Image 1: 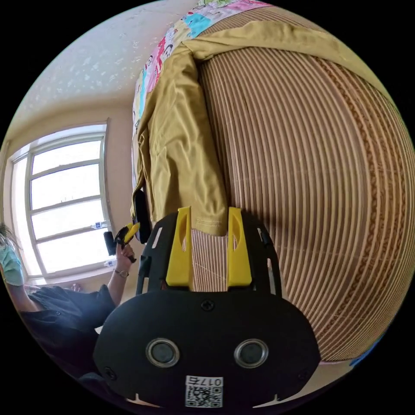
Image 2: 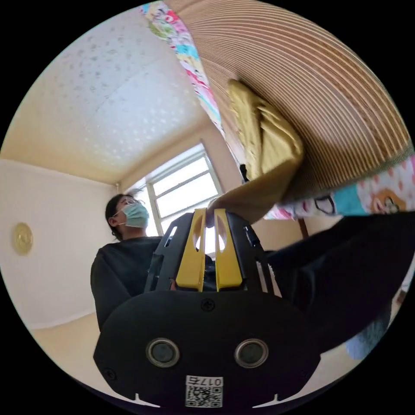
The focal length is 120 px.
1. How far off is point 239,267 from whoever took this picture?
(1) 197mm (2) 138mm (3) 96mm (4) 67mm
4
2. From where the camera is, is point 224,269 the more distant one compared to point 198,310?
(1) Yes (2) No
1
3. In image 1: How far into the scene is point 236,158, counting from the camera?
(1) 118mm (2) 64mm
1
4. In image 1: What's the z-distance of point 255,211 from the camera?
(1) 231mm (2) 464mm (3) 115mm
3
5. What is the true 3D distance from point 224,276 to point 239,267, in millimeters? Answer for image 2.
12mm.
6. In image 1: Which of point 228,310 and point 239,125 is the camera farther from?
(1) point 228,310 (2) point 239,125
2
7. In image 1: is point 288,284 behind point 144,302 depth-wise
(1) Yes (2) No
1
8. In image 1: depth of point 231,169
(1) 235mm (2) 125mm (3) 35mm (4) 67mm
2
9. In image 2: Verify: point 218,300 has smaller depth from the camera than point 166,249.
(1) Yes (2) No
1
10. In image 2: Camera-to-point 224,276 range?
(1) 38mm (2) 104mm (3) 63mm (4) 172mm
3
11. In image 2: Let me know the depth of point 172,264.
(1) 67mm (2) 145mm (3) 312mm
1
